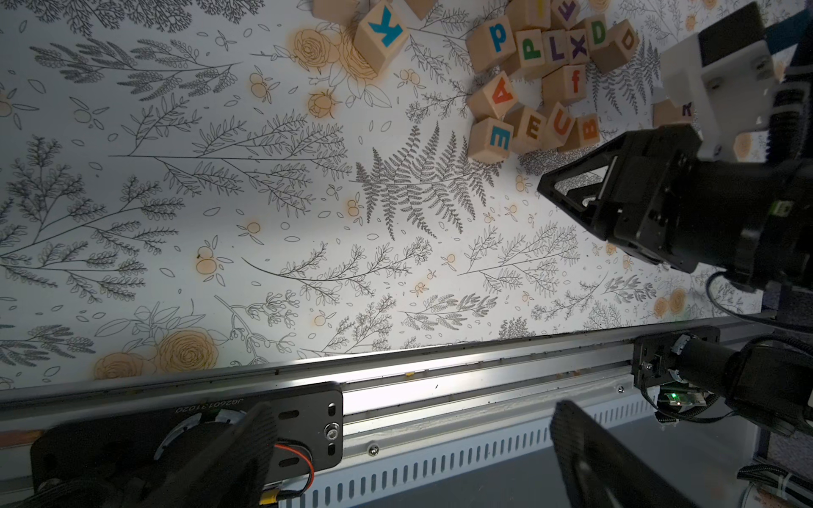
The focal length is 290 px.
Counting only the direction the gripper points, the pale wooden block near (489, 140) is ahead of the jaw tips by 21.3 cm.
The gripper's remaining advance to be level with the plain block near (523, 119) is 23.3 cm.
Seen from the wrist camera, the pale wooden block near (489, 140) is offset from the fingertips by 7.2 cm to the right.
The lateral correction needed for the plain block near (523, 119) is to the right.
